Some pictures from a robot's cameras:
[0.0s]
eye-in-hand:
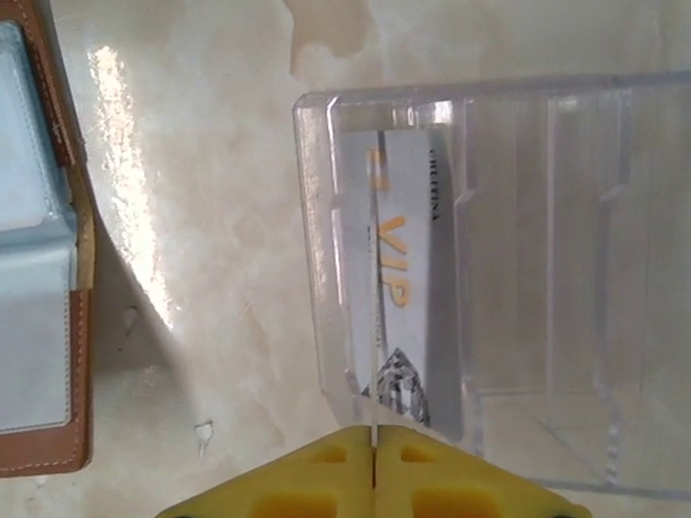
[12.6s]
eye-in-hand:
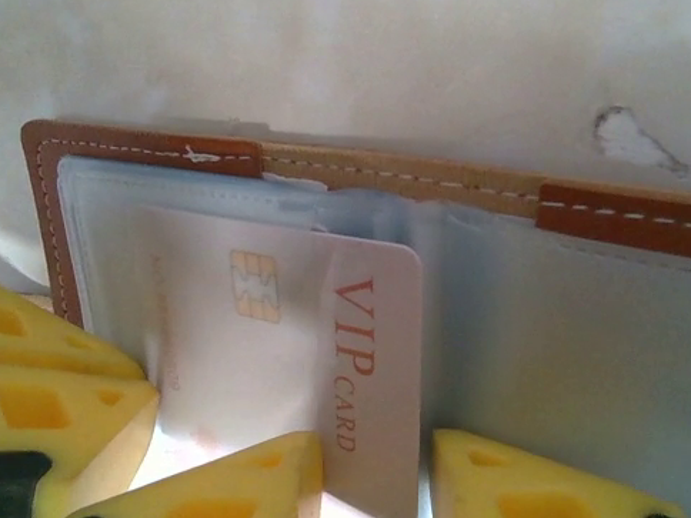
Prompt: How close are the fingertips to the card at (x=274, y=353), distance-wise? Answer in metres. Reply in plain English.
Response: 0.024 metres from the fingertips.

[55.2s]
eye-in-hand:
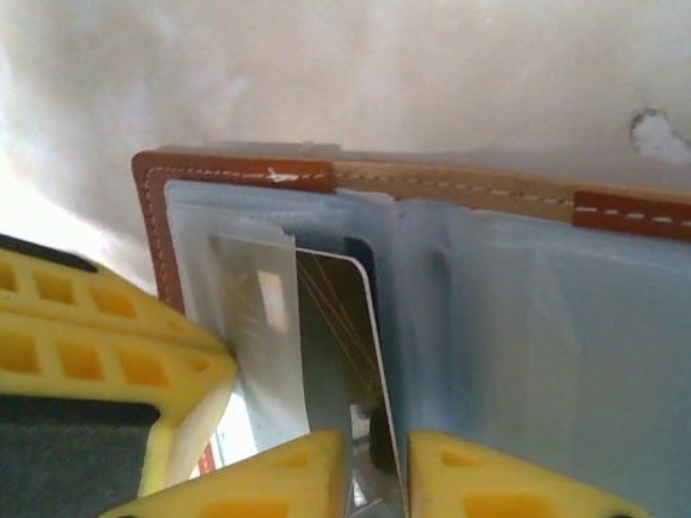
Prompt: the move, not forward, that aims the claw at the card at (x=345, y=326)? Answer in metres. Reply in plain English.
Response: About 0.005 metres to the left and 0.018 metres up.

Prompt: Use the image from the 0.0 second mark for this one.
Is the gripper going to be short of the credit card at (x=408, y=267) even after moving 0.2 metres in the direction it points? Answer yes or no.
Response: no

